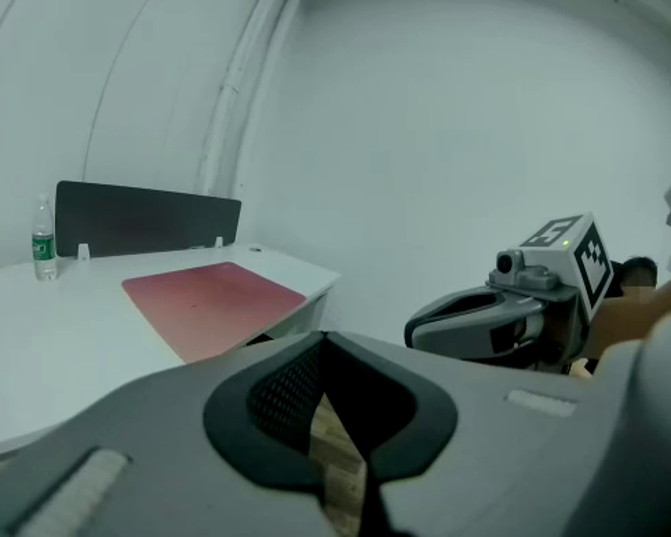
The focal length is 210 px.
measured distance the surface at (152, 172) to the surface at (397, 190) ... 43.8 in.
closest between the surface at (449, 303) and the surface at (152, 172) ... The surface at (449, 303).
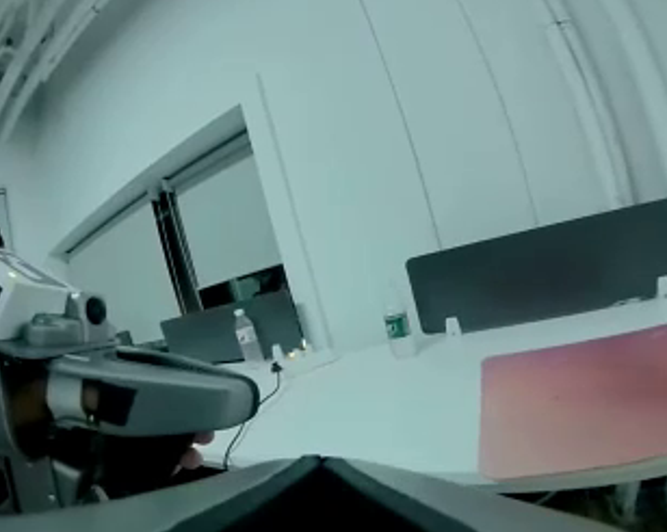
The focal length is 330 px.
measured distance the surface at (191, 100) to the surface at (187, 152) ... 9.9 in.
closest between the surface at (308, 171) and the surface at (187, 152) ... The surface at (308, 171).
